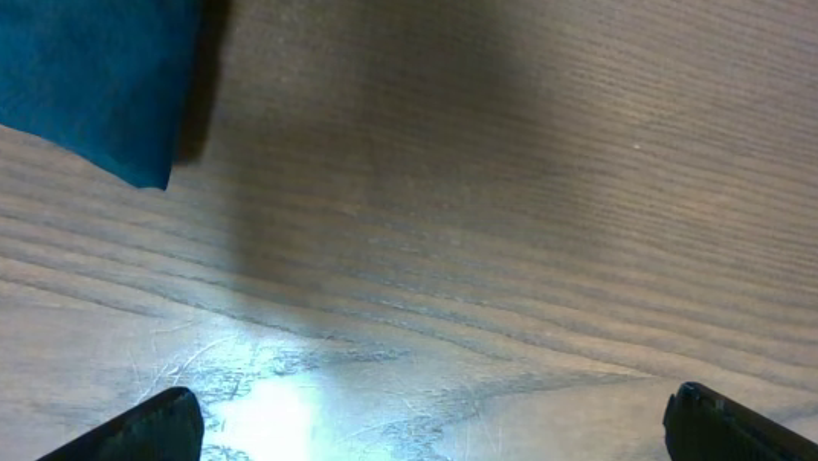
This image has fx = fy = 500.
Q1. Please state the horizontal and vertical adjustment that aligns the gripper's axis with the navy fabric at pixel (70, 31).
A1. left: 3.7 inches, up: 2.5 inches

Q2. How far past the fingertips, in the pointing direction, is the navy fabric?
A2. around 2.6 inches

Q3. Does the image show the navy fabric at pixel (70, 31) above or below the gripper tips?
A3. above

